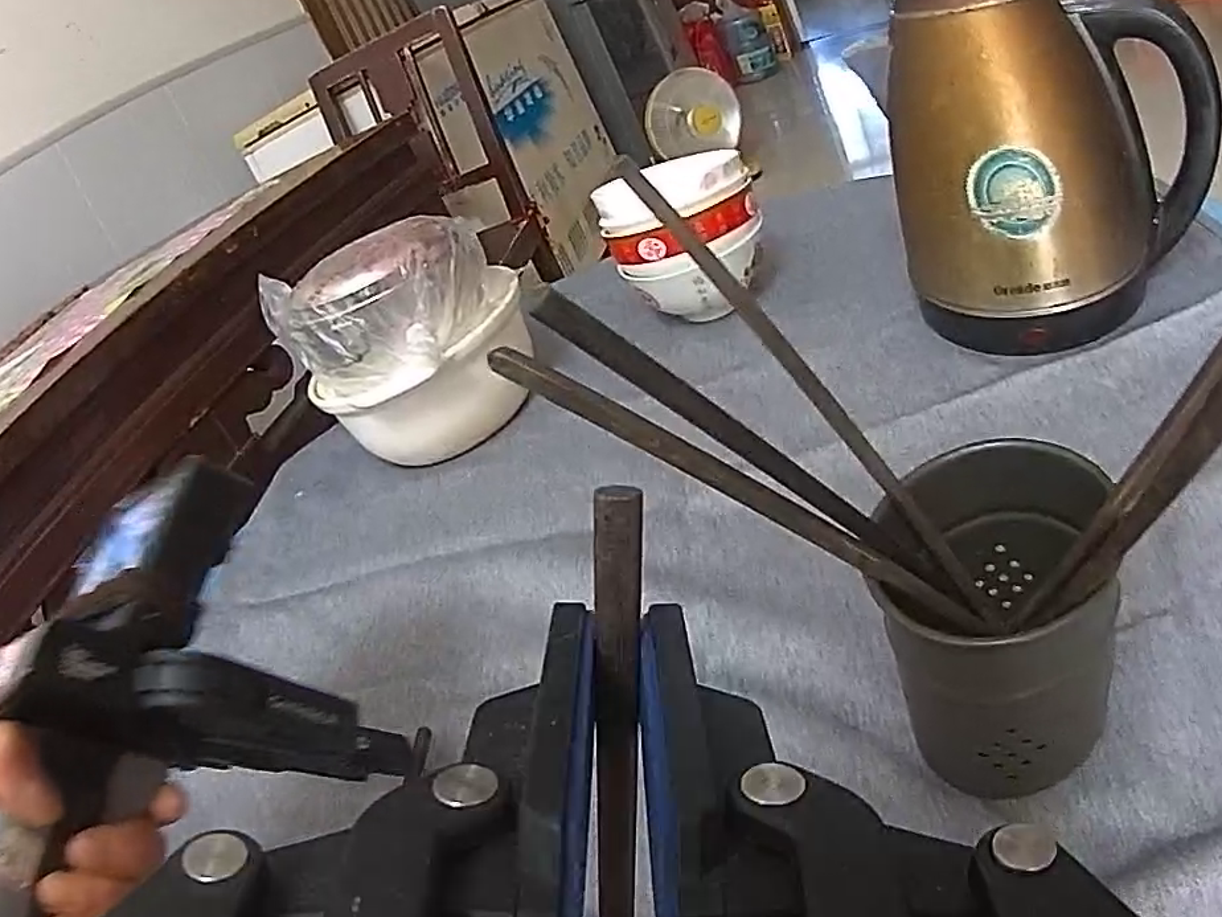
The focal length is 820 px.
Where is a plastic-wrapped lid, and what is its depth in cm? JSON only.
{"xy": [376, 316], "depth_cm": 53.2}
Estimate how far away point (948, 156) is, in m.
0.389
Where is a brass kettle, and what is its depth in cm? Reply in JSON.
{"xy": [1037, 226], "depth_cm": 37.5}
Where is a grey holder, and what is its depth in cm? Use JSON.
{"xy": [1000, 711], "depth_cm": 20.4}
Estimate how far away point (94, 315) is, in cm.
75.4
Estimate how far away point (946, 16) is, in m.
0.356
